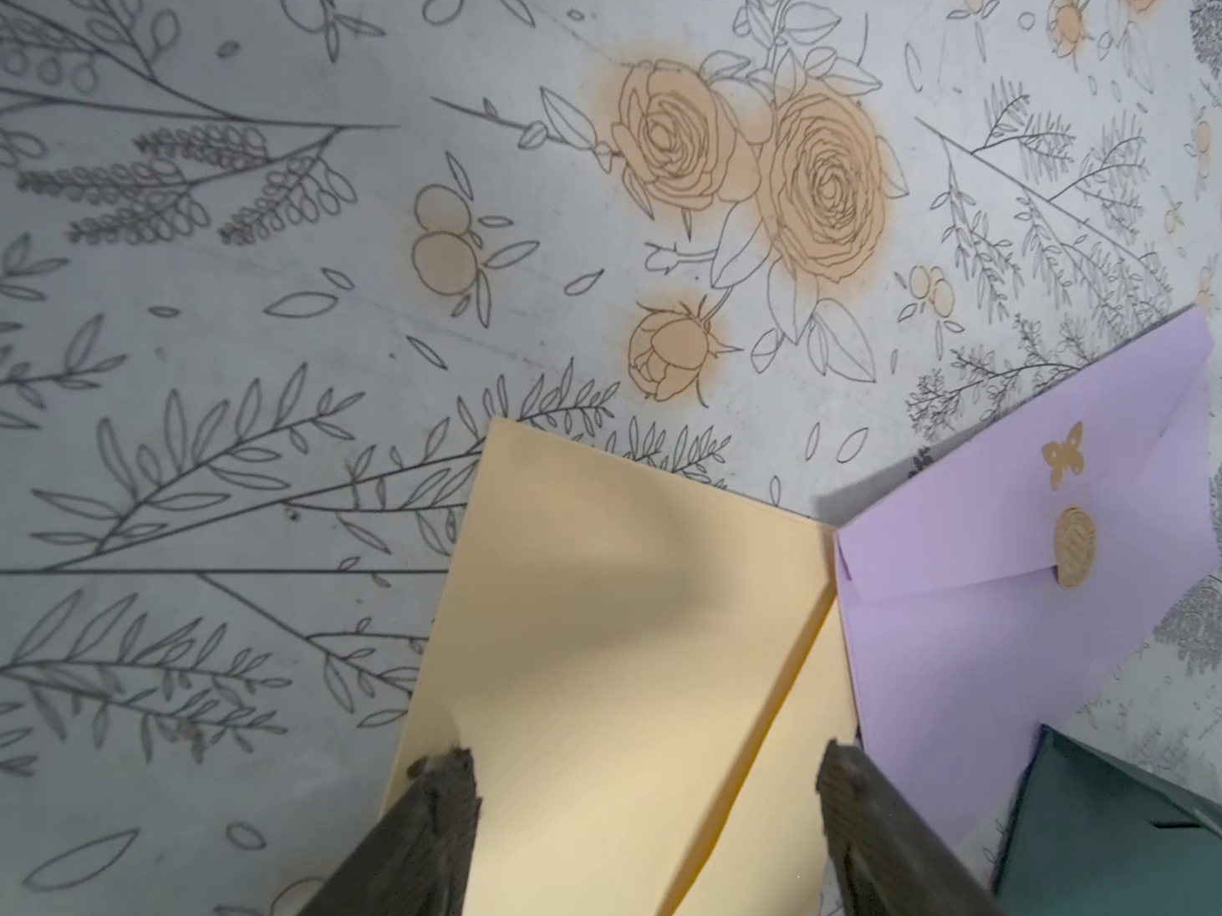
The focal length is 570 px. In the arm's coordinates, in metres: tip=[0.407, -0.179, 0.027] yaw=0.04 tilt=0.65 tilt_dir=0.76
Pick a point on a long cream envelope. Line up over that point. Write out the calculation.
Long cream envelope: at (637, 682)
Spot straight below the gripper: (595, 725)
Gap right in the image ≈ 0.009 m
Gap up in the image ≈ 0.007 m
Image right, in the arm's axes = (cos(yaw), sin(yaw)) = (cos(0.04), sin(0.04)) = (0.999, 0.040)
Image up, in the arm's axes = (-sin(yaw), cos(yaw)) = (-0.040, 0.999)
Move = gap right * image right + gap up * image up = 0.009 * (0.999, 0.040) + 0.007 * (-0.040, 0.999) = (0.009, 0.007) m
New position = tip + move = (0.407, -0.179) + (0.009, 0.007) = (0.416, -0.172) m
Distance to move = sqrt(0.009^2 + 0.007^2) = 0.011 m
Already lined up (within 0.02 m)? 0.011 < 0.02, so yes
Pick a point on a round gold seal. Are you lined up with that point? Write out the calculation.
Round gold seal: at (1076, 528)
Spot straight below the gripper: (595, 725)
Gap right in the image ≈ 0.179 m
Gap up in the image ≈ 0.020 m
Image right, in the arm's axes = (cos(yaw), sin(yaw)) = (cos(0.04), sin(0.04)) = (0.999, 0.040)
Image up, in the arm's axes = (-sin(yaw), cos(yaw)) = (-0.040, 0.999)
Move = gap right * image right + gap up * image up = 0.179 * (0.999, 0.040) + 0.020 * (-0.040, 0.999) = (0.178, 0.027) m
New position = tip + move = (0.407, -0.179) + (0.178, 0.027) = (0.585, -0.152) m
Distance to move = sqrt(0.178^2 + 0.027^2) = 0.180 m
Lined up (within 0.02 m)? 0.180 >= 0.02, so no
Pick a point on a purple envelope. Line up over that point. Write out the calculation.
Purple envelope: at (982, 650)
Spot straight below the gripper: (595, 725)
Gap right in the image ≈ 0.128 m
Gap up in the image ≈ -0.010 m, ignoring height (the point only appears above the landing spot because of the viewpoint)
Image right, in the arm's axes = (cos(yaw), sin(yaw)) = (cos(0.04), sin(0.04)) = (0.999, 0.040)
Image up, in the arm's axes = (-sin(yaw), cos(yaw)) = (-0.040, 0.999)
Move = gap right * image right + gap up * image up = 0.128 * (0.999, 0.040) + (-0.010) * (-0.040, 0.999) = (0.128, -0.005) m
New position = tip + move = (0.407, -0.179) + (0.128, -0.005) = (0.535, -0.184) m
Distance to move = sqrt(0.128^2 + (-0.005)^2) = 0.128 m
Already lined up (within 0.02 m)? 0.128 >= 0.02, so no
